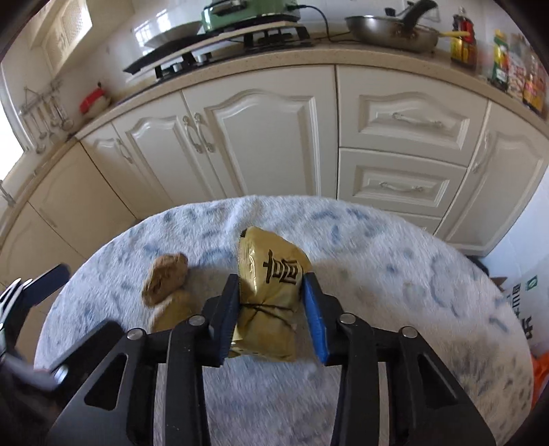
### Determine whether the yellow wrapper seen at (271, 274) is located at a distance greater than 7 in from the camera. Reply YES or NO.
NO.

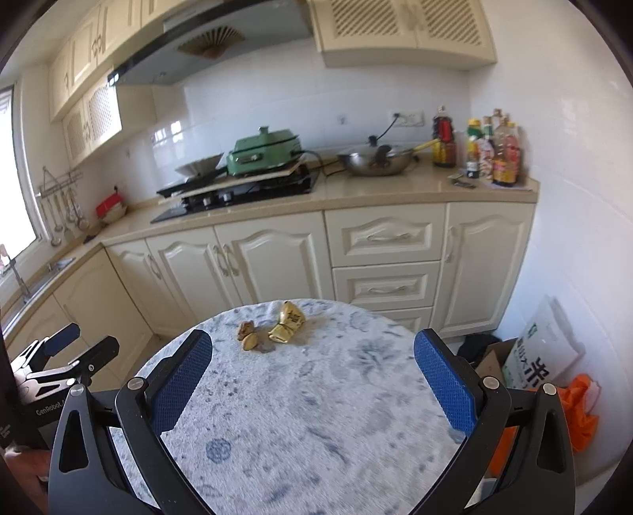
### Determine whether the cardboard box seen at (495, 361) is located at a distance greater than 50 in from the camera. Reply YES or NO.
NO.

